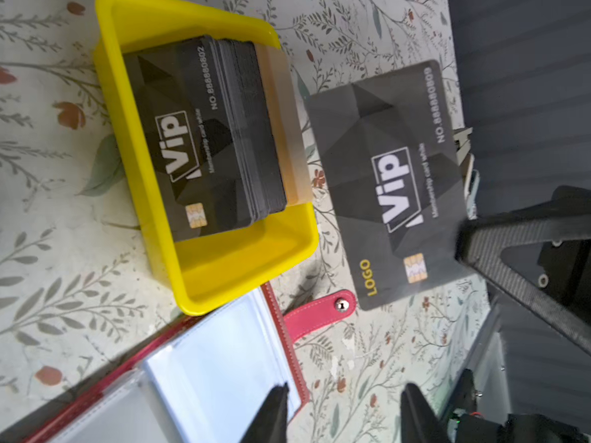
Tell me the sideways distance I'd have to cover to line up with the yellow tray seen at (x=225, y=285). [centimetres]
left 5.7 centimeters
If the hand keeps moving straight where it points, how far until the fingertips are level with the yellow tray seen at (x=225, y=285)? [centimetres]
7.1 centimeters
